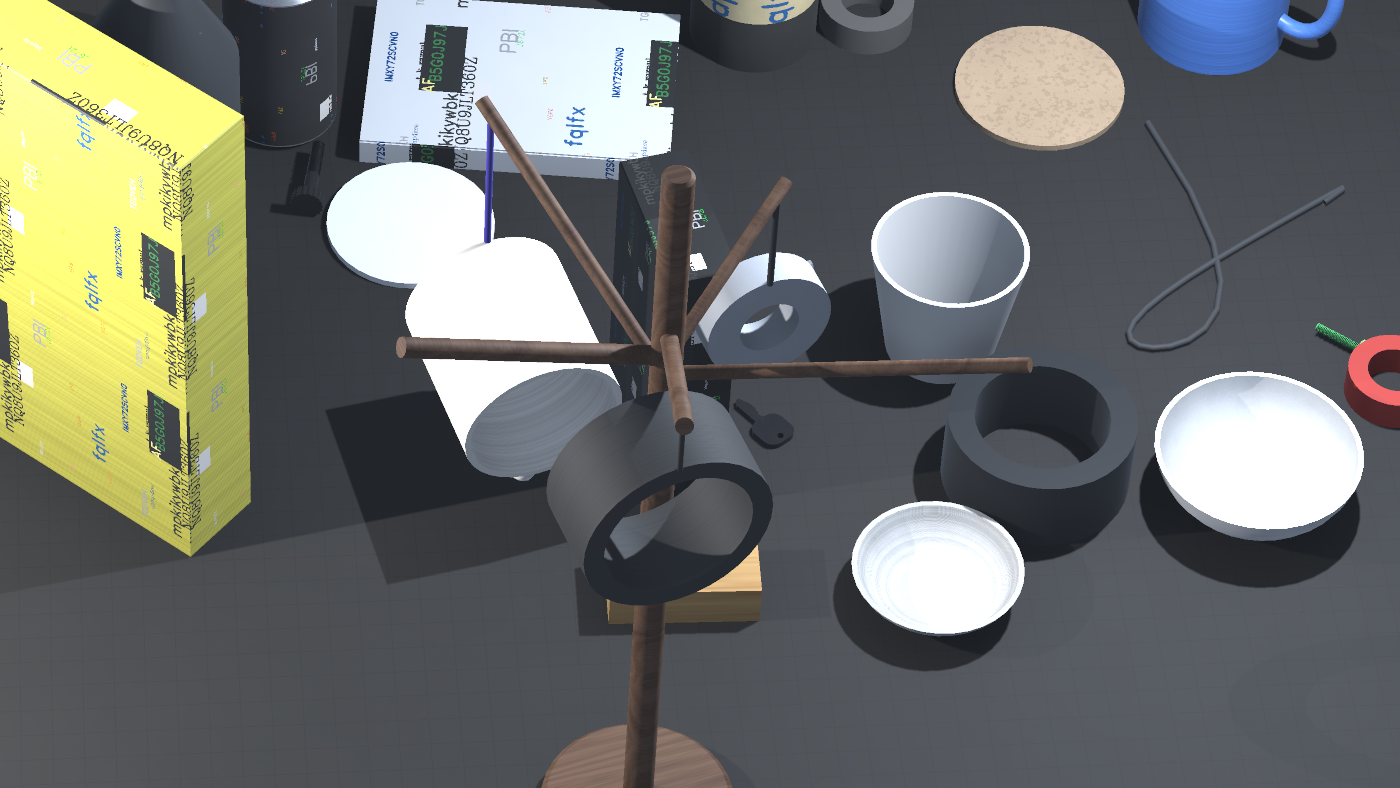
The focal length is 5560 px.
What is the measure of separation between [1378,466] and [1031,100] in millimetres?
334

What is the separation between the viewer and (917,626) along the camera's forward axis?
3000mm

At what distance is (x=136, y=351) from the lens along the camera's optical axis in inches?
115.83

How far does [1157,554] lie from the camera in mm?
3072

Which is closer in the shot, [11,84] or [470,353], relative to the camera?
[470,353]

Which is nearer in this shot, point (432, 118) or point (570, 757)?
point (570, 757)

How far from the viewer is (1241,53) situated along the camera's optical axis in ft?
10.881

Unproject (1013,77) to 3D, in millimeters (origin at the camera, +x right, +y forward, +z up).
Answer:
(187, 3312, 189)

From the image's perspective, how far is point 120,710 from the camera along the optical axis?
2.963m

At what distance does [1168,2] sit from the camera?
3.302 meters

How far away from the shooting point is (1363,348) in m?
3.158

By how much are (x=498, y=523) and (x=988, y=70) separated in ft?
1.515

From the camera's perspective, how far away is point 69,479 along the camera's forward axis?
3.067 meters

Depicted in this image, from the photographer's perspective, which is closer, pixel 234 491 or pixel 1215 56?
pixel 234 491

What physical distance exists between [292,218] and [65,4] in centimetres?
22.3

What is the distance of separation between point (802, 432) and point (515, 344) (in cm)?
52.3

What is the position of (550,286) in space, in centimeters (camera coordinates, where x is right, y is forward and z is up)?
(-7.4, 275.9, 5.3)
